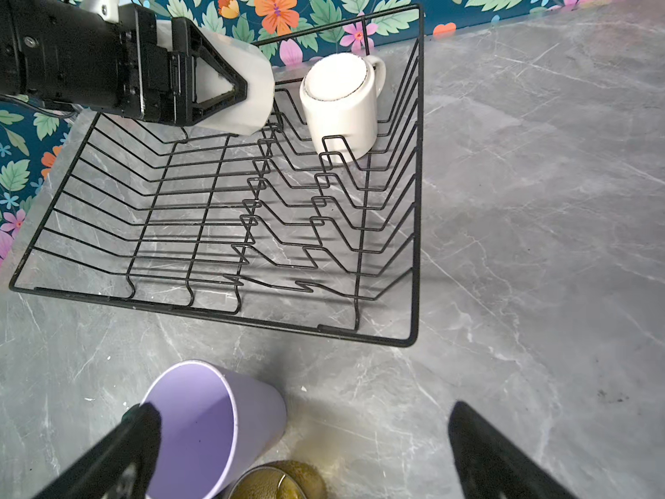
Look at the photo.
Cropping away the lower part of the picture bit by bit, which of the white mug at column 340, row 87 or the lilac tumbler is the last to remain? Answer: the white mug
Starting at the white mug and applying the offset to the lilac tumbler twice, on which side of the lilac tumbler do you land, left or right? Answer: left
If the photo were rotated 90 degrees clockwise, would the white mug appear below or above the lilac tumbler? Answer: below
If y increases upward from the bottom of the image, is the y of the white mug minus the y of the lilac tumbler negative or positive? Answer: positive
